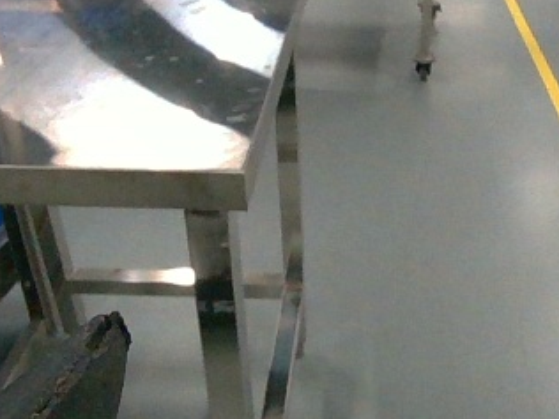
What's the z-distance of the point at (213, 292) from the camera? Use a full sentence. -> Relative to the camera, the point at (213, 292) sits at a depth of 0.665 m.
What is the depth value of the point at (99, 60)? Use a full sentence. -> The point at (99, 60) lies at roughly 0.819 m from the camera.
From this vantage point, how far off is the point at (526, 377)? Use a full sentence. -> The camera sees the point at (526, 377) at a depth of 1.423 m.
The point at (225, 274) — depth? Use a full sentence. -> The point at (225, 274) lies at roughly 0.653 m from the camera.
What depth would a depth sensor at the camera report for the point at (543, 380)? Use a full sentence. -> Relative to the camera, the point at (543, 380) sits at a depth of 1.411 m.
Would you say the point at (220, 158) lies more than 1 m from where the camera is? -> No
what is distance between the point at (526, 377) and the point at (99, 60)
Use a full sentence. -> A straight line from the point at (526, 377) to the point at (99, 60) would be 1.059 m long.
